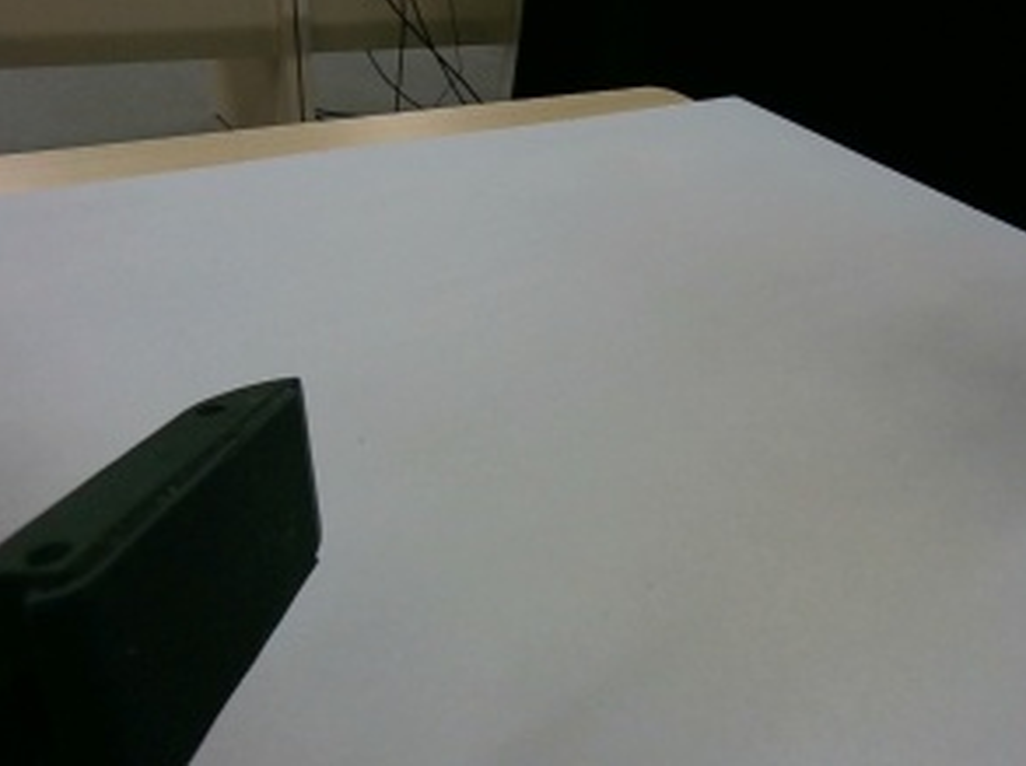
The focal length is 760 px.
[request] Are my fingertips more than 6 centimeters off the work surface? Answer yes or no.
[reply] Yes.
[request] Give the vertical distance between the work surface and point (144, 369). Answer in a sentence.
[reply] It's 0.0 centimeters up.
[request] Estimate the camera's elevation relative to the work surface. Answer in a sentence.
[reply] It's 20.3 centimeters up.
